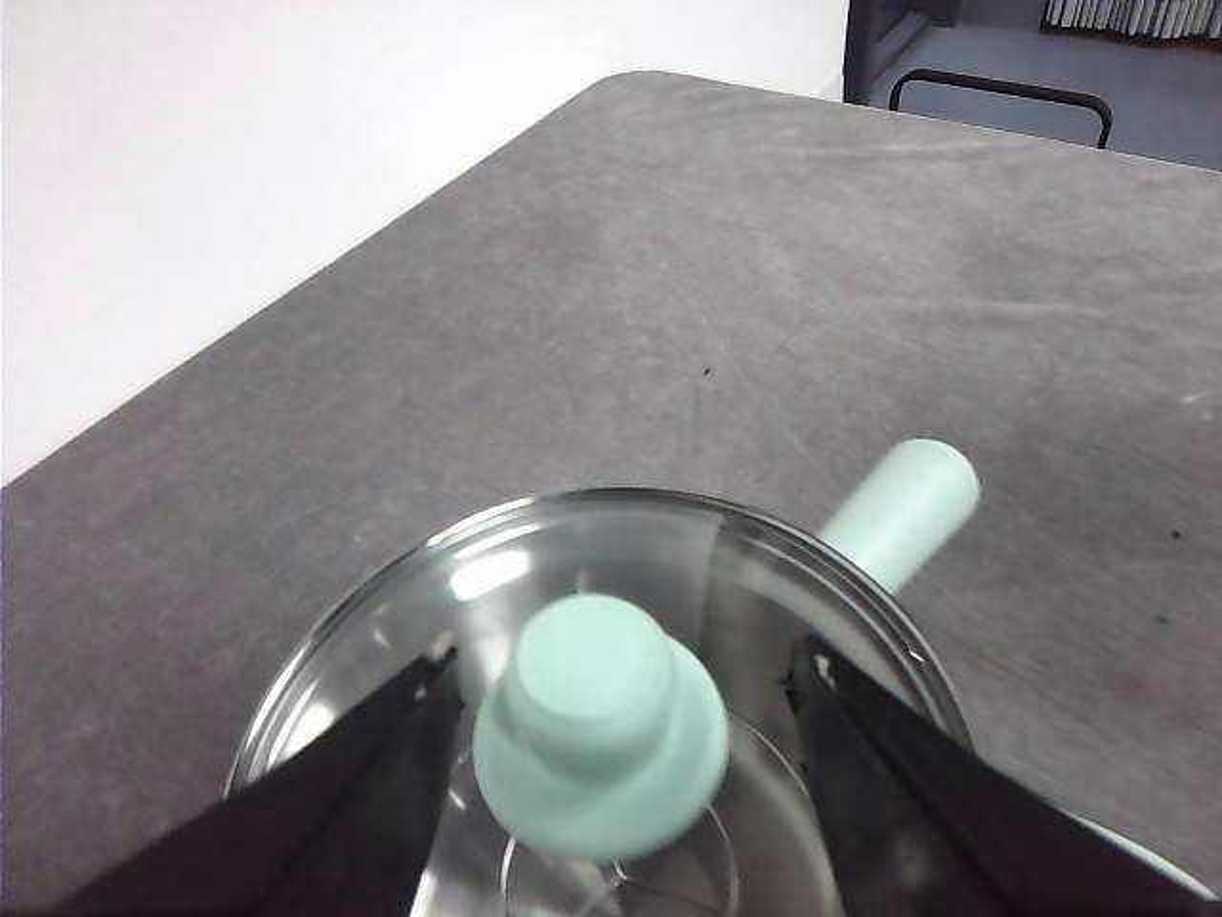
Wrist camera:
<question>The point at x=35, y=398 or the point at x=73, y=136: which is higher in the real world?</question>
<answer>point at x=73, y=136</answer>
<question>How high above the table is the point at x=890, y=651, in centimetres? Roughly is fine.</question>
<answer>14</answer>
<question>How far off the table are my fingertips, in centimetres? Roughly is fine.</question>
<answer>21</answer>
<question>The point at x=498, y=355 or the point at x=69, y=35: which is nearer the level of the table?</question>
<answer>point at x=498, y=355</answer>
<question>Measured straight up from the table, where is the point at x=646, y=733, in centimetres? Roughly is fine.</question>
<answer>17</answer>
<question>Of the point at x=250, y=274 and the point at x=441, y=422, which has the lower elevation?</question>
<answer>point at x=441, y=422</answer>
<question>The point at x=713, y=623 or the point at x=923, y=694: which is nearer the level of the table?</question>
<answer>point at x=713, y=623</answer>
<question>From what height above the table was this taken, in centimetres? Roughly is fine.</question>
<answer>32</answer>
